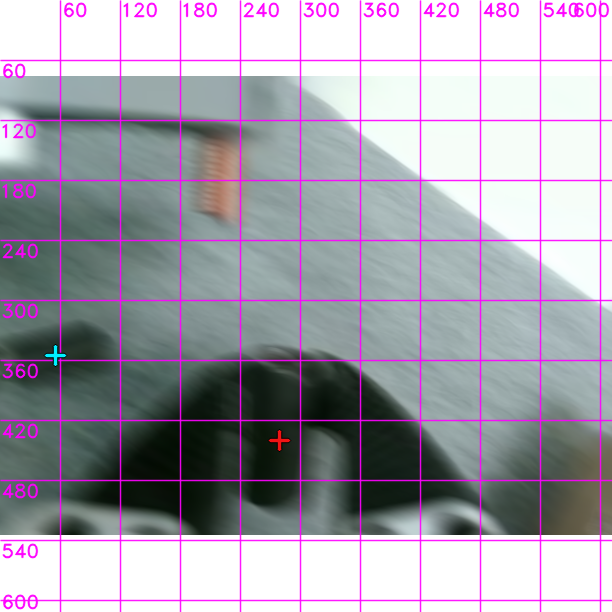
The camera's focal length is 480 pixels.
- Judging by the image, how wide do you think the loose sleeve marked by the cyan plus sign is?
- about 1.7 centimetres
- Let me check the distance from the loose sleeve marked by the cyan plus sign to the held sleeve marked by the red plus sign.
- about 11.6 centimetres
